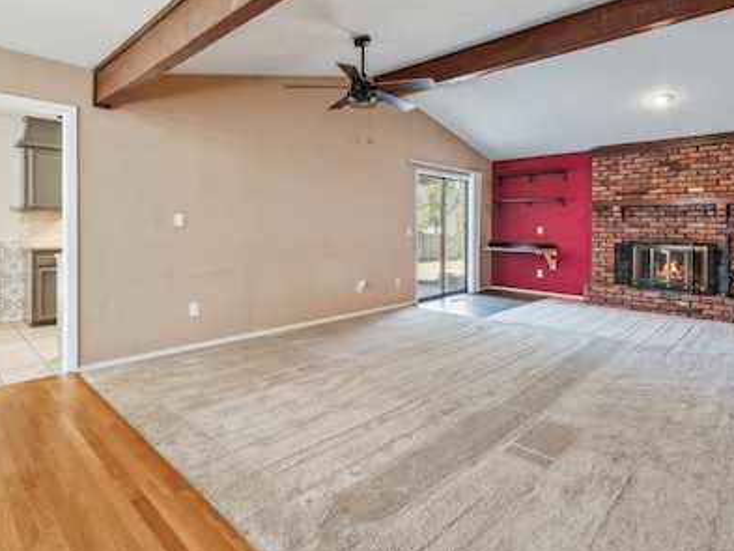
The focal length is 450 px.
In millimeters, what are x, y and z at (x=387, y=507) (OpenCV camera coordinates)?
(100, 973, 1998)

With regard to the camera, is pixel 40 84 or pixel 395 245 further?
pixel 395 245

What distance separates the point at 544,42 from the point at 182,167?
11.4 feet

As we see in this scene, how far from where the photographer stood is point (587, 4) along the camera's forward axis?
3.32 metres

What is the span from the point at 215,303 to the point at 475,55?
3.57 m

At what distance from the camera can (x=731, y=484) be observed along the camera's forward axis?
2051 millimetres

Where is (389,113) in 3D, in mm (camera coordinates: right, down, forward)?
(334, -2256, 6060)

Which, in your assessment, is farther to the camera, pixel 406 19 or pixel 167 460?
pixel 406 19

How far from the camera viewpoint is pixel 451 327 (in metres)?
5.17

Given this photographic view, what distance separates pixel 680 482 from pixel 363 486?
1478 mm

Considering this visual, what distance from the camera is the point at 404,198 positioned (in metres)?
6.44

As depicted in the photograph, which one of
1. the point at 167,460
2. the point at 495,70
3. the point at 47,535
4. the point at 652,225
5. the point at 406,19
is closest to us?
the point at 47,535

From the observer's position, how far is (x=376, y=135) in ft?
19.5

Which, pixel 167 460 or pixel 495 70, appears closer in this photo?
pixel 167 460

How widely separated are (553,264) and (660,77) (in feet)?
11.4

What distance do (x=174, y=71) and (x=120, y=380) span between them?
8.81 feet

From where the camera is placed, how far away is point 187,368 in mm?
3879

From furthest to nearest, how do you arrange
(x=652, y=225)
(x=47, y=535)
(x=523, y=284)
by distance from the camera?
(x=523, y=284)
(x=652, y=225)
(x=47, y=535)

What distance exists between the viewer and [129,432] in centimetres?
280

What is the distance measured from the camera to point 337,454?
244 cm

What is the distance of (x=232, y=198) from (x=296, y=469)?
3.08 meters

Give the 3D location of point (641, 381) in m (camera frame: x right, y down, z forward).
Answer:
(2.12, 0.80, 3.39)

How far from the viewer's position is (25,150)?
5287 millimetres
